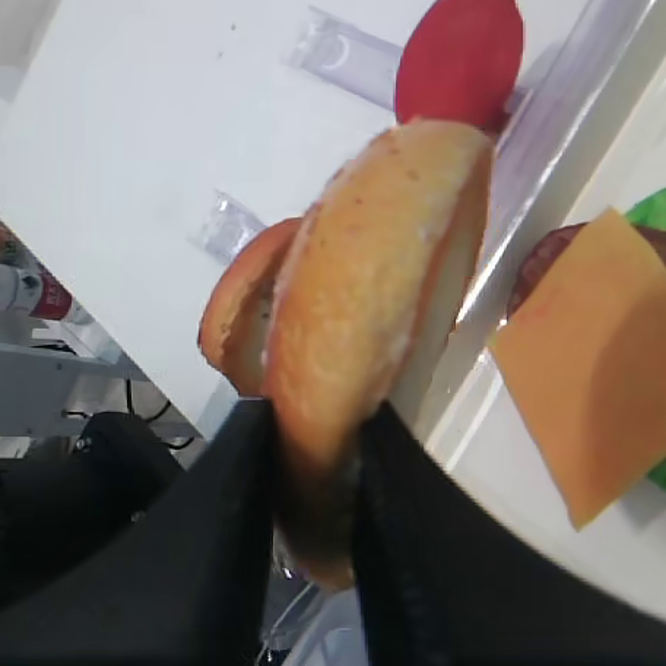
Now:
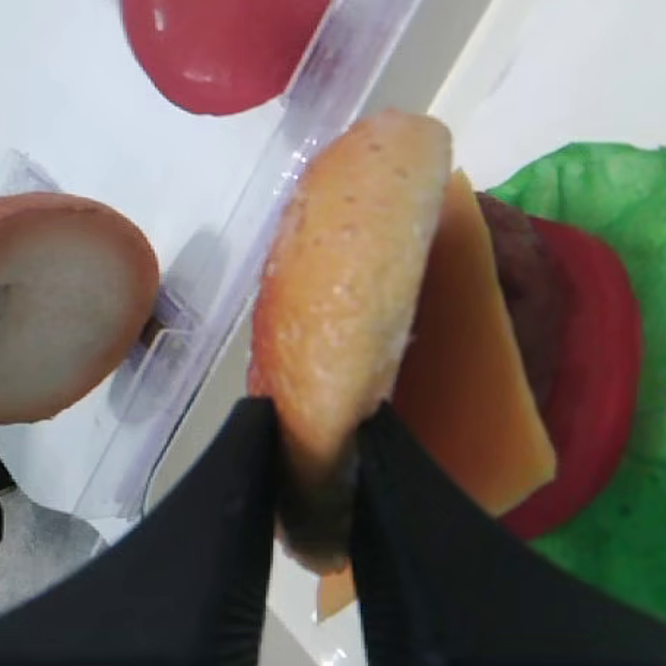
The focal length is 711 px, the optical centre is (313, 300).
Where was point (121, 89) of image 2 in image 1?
[318, 142]
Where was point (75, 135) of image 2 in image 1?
[274, 177]
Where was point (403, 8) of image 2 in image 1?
[591, 83]
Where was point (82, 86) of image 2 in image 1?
[280, 139]
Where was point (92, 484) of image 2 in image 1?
hidden
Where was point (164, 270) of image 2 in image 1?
hidden
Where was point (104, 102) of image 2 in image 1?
[301, 152]
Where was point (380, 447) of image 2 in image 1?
on the gripper
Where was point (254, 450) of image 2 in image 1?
on the gripper
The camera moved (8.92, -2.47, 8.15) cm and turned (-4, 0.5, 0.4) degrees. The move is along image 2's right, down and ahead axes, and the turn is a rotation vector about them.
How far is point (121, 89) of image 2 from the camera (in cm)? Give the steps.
Match in image 1: (318, 142)
Lens distortion: small
Corrected for the turn = (318, 142) rotated by (4, -0.5, -0.4) degrees = (311, 89)
Shift in x = 311 − 121 = 190 px
Pixels from centre = 311 − 313 = -2 px
Depth = (focal length × move right − pixels from centre × move ahead) / shift = (711 × 8.92 − (-2) × 8.15) / 190 = (6342.12 − (-16.3)) / 190 = 6358.42 / 190 = 33.5 cm
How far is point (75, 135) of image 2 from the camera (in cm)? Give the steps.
Match in image 1: (274, 177)
Lens distortion: small
Corrected for the turn = (274, 177) rotated by (4, -0.5, -0.4) degrees = (266, 125)
Shift in x = 266 − 75 = 191 px
Pixels from centre = 266 − 313 = -47 px
Depth = (focal length × move right − pixels from centre × move ahead) / shift = (711 × 8.92 − (-47) × 8.15) / 191 = (6342.12 − (-383.05)) / 191 = 6725.17 / 191 = 35.2 cm
